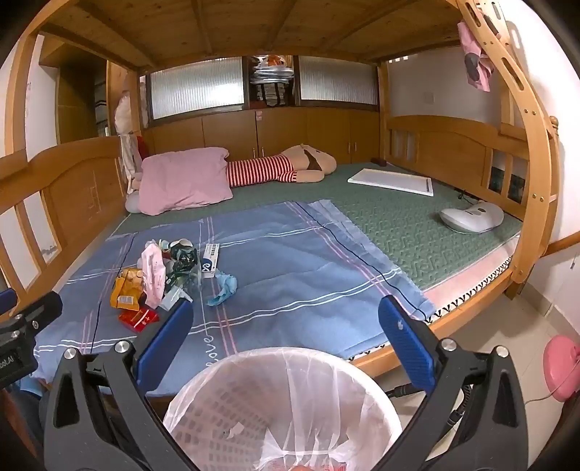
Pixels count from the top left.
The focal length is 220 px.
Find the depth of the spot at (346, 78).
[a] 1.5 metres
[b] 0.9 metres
a

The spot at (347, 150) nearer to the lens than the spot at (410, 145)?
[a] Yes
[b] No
b

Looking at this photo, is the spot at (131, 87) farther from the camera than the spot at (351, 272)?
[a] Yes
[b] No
a

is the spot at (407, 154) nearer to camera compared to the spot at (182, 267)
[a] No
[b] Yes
a

